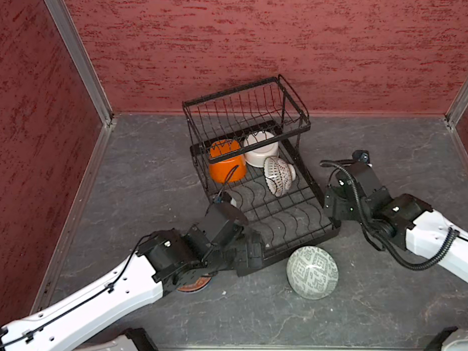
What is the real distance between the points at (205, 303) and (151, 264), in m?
0.395
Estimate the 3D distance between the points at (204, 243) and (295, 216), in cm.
45.5
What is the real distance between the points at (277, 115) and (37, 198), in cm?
64.0
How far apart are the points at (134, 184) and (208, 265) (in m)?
0.572
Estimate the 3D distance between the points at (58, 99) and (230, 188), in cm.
52.5
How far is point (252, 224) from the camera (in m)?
0.960
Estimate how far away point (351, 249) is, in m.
0.940
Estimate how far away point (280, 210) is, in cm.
98.5
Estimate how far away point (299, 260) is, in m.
0.862
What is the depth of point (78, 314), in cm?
44.7
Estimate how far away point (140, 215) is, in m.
0.995
